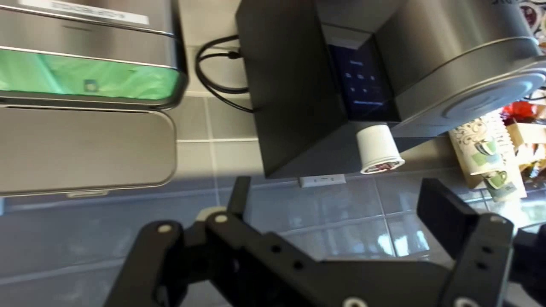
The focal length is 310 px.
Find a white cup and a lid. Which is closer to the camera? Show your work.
White cup: at (381, 159), depth ≈ 33.6 cm
Lid: at (118, 159), depth ≈ 51.7 cm
Comparison: 33.6 < 51.7
Closer: white cup
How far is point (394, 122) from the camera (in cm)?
35.7
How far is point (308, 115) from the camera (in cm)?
38.0
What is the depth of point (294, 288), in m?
0.076
